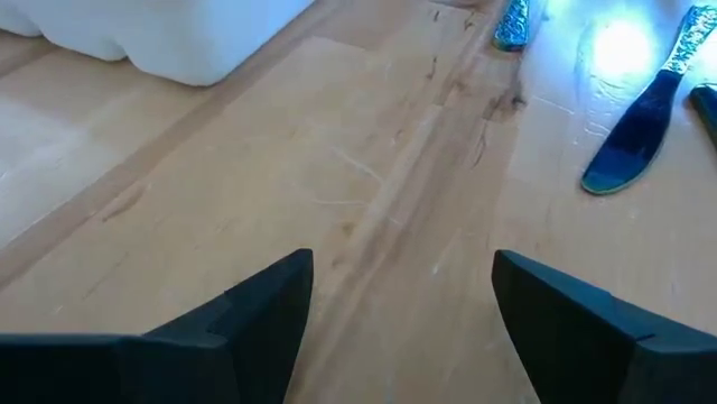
Seen from the camera, the surface at (100, 357) lies at a depth of 1.4 inches.
The camera sees the surface at (450, 66) at a depth of 8.0 inches.
By my estimate, the surface at (264, 155) is 6.1 inches from the camera.
When the surface at (74, 244) and the surface at (553, 56) are compared by distance to the camera, the closer is the surface at (74, 244).
The z-distance from the camera to the surface at (9, 135) is 6.2 inches.
